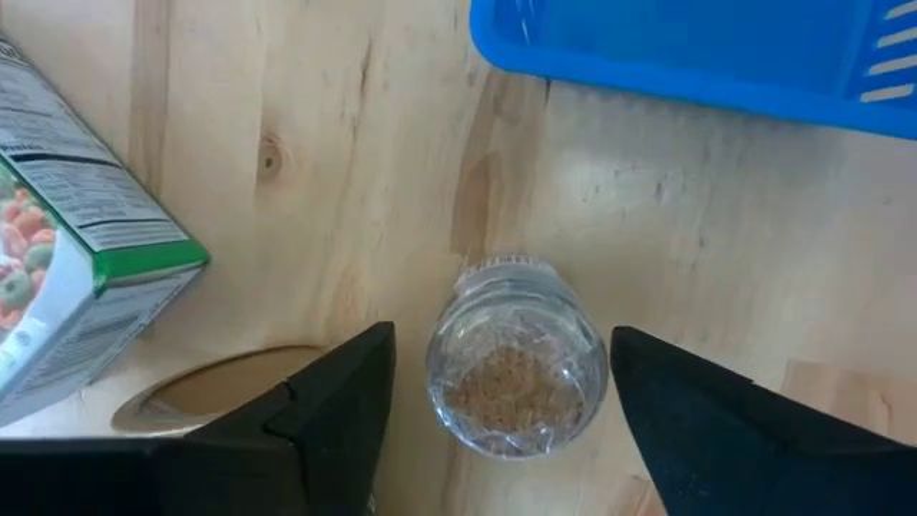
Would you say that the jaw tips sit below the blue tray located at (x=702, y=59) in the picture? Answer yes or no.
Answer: yes
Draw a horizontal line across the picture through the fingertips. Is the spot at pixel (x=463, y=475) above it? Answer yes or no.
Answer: no
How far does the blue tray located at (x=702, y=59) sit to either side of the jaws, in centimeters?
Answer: right 5.8 cm
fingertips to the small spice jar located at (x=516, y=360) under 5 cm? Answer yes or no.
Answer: yes
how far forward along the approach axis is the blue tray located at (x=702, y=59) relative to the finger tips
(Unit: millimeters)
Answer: 47 mm
